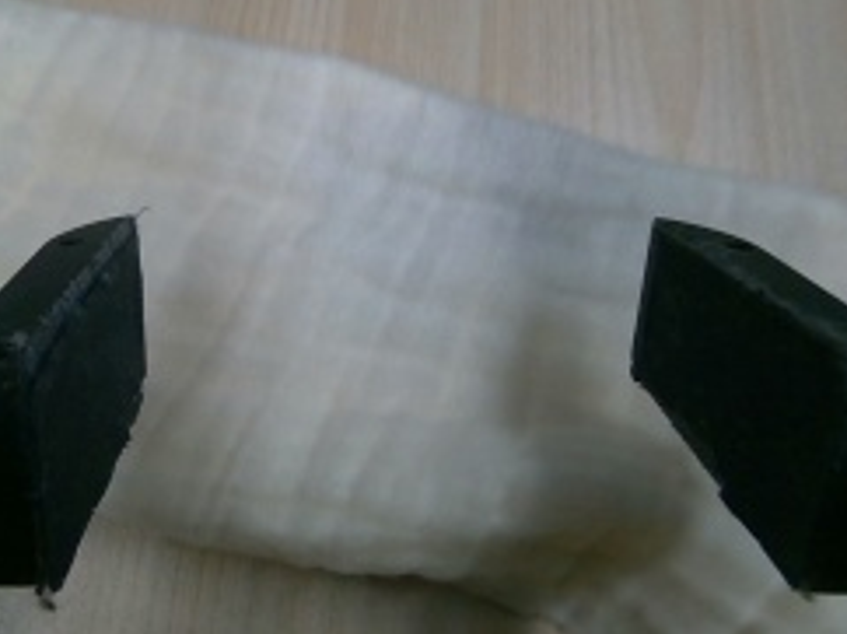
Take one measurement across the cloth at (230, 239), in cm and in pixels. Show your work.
Actual span ≈ 8.7 cm
Endpoints: (152, 524), (283, 52)
Apparent span = √((283 − 152)² + (524 − 52)²) = 490 px
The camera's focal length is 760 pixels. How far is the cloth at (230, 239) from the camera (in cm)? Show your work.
Depth = focal length × actual span / apparent span = 760 × 8.7 / 490 = 13.5 cm
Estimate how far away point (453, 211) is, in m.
0.137
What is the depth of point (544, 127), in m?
0.145
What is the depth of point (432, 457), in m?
0.120
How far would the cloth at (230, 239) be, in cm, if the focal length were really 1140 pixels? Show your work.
Depth = focal length × actual span / apparent span = 1140 × 8.7 / 490 = 20.2 cm
